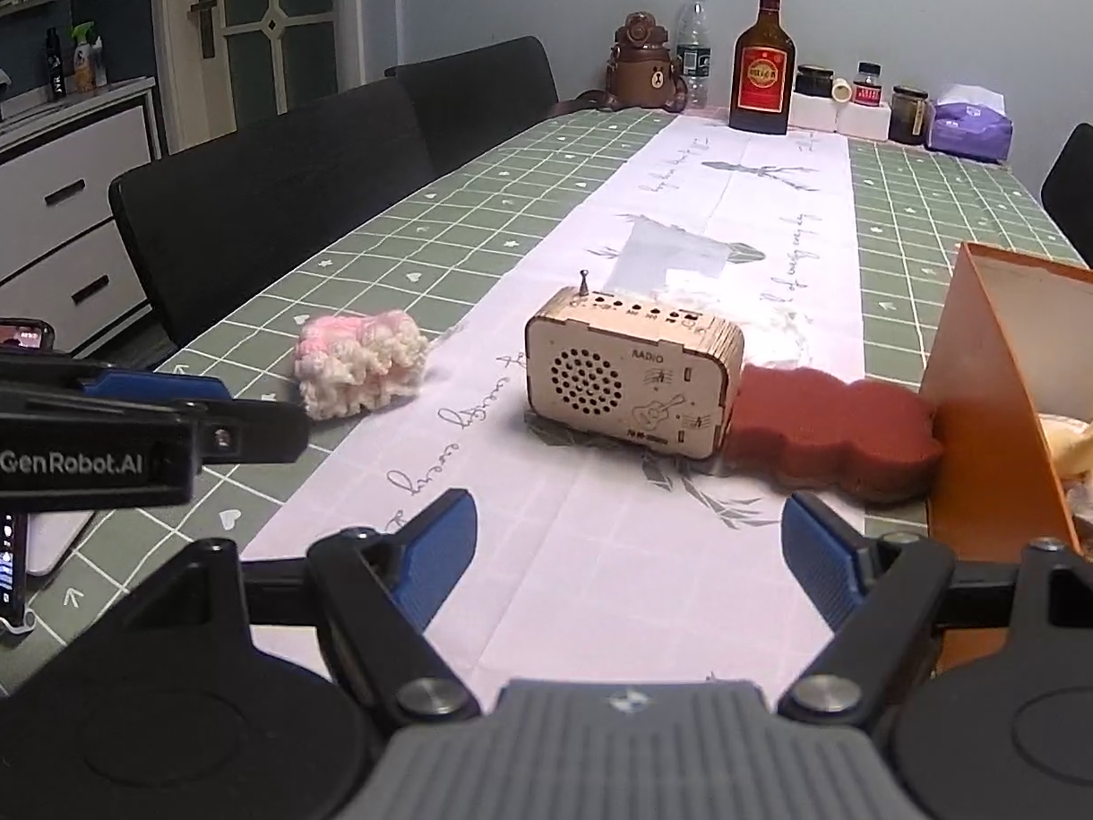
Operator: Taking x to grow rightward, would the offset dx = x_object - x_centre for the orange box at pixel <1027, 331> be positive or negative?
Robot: Positive.
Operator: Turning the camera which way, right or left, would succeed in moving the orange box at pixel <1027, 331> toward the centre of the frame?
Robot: Right.
